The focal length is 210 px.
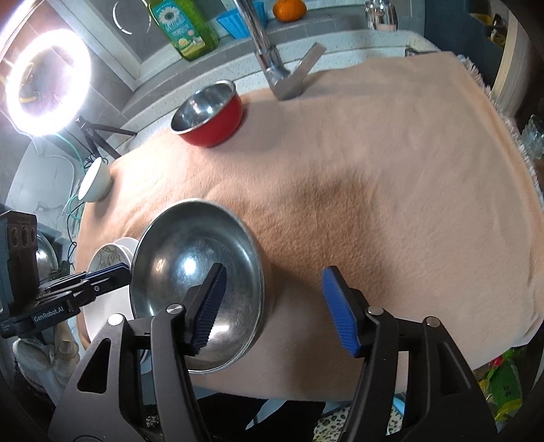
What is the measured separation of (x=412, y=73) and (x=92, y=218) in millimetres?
677

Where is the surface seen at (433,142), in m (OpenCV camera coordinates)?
(0.179, -0.084, 0.174)

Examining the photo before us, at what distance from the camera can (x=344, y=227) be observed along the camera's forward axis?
0.603 ft

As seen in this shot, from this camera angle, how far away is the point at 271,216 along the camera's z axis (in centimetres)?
21.1

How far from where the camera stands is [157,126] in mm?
429

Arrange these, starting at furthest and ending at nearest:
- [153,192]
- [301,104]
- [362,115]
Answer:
[153,192]
[301,104]
[362,115]

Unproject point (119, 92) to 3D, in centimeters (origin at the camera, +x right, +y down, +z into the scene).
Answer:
(-43.1, -35.0, 39.0)

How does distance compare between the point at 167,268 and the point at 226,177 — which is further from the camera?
the point at 226,177

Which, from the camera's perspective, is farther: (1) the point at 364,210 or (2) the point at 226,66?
(2) the point at 226,66

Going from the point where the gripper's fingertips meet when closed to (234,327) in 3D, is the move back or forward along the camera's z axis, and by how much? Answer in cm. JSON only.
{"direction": "forward", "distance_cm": 2.5}

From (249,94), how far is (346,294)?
0.313 m

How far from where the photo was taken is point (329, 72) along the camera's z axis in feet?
0.836

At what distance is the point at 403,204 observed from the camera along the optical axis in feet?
0.561

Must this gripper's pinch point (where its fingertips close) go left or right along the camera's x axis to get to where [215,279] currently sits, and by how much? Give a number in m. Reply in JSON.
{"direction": "left", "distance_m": 0.030}

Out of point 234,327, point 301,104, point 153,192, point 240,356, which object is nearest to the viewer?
point 240,356

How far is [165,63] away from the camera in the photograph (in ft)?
1.271

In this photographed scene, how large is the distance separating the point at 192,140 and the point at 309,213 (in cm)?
17.2

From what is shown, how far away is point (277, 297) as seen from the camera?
182 mm

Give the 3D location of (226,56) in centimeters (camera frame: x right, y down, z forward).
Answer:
(-9.4, -32.2, 32.3)

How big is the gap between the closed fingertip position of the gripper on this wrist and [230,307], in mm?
65

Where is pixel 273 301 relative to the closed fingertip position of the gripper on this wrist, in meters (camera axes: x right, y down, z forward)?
(-0.001, 0.040, 0.052)

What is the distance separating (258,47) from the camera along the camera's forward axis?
21.9cm

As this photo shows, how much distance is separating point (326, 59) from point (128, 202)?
1.520 ft

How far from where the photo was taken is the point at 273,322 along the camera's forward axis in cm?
17.5

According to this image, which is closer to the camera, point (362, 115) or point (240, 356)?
point (240, 356)

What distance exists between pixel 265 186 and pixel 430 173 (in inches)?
7.03

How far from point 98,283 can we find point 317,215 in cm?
22.4
